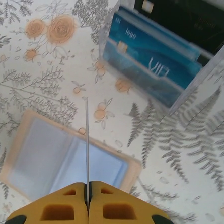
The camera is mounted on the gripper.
- jaw tips to the small flat folding wallet at pixel 67,161 forward along the approach axis (m): 0.126
- lateral correction for the small flat folding wallet at pixel 67,161: left
